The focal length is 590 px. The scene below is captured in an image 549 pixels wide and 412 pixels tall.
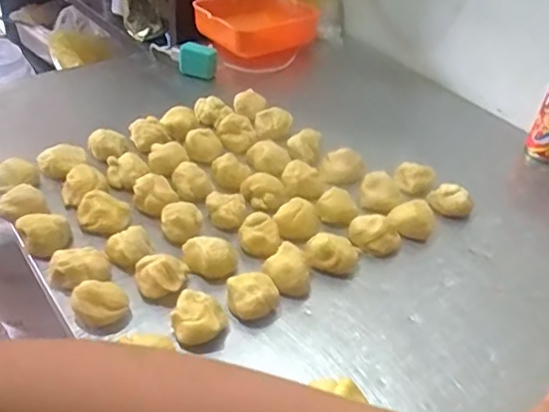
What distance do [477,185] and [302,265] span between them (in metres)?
0.280

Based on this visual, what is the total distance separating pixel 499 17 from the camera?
744 millimetres

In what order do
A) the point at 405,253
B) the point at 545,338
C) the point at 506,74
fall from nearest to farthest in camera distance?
the point at 545,338 < the point at 405,253 < the point at 506,74

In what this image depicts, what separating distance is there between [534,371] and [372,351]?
127mm

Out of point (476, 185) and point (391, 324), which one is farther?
point (476, 185)

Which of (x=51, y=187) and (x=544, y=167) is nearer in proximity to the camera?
(x=51, y=187)

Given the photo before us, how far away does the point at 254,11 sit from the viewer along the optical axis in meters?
0.915

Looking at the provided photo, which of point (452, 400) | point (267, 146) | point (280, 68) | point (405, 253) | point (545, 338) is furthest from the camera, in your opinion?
point (280, 68)

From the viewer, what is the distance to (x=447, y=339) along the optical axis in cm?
47.8

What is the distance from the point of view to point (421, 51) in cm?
86.3

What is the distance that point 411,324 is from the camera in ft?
1.605

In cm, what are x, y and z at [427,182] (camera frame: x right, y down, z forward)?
(16.4, -2.5, 62.9)

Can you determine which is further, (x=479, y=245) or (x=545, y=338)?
(x=479, y=245)

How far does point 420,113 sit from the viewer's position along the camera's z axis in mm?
803

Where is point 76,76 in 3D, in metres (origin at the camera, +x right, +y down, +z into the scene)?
(-0.265, -0.174, 0.799)

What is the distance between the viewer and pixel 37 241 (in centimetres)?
51.3

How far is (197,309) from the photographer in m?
0.451

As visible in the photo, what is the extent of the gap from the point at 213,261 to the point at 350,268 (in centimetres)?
12.1

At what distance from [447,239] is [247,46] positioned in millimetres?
428

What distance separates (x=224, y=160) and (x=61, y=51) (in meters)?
0.923

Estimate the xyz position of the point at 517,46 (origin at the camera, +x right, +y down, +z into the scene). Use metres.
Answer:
(0.305, -0.201, 0.736)

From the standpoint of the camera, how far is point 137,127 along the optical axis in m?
0.647

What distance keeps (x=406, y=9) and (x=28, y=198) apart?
2.000 ft
